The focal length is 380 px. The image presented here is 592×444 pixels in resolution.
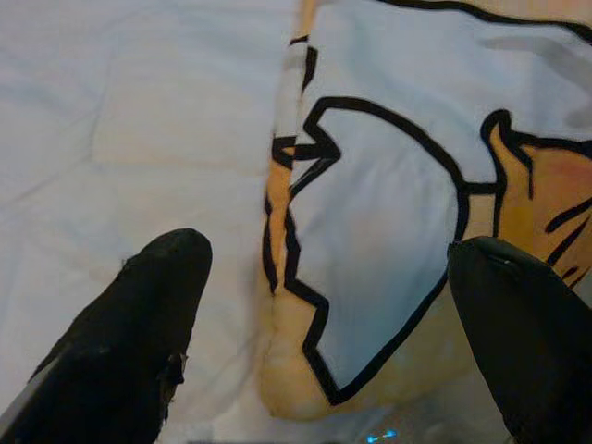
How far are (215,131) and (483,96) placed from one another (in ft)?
0.433

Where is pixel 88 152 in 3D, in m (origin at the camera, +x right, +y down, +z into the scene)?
(-0.111, -0.037, 0.198)

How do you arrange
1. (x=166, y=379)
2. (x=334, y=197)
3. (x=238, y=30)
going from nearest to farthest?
(x=166, y=379), (x=334, y=197), (x=238, y=30)

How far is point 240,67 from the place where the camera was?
0.203 metres

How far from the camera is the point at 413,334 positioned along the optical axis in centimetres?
18.2

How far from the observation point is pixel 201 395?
0.546 feet

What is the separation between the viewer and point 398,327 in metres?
0.176

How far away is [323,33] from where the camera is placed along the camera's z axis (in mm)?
190

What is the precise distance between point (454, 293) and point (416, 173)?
0.280 feet

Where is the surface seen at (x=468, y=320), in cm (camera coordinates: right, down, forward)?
(4.0, 2.3, 8.9)

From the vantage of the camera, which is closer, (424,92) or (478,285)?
(478,285)

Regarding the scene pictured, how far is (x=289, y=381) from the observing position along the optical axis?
0.524ft

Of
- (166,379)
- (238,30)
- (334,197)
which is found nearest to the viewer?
(166,379)

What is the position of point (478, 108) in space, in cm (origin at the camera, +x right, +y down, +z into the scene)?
(8.6, -5.5, 17.9)

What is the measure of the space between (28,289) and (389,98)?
191 millimetres

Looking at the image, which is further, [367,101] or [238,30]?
[238,30]

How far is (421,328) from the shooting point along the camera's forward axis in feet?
0.602

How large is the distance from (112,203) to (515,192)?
20.1 centimetres

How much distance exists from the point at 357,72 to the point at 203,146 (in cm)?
8.3

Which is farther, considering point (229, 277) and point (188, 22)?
point (188, 22)

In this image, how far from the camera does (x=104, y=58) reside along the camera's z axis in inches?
8.59

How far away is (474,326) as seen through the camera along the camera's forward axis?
0.086 meters

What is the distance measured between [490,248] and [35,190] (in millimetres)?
211
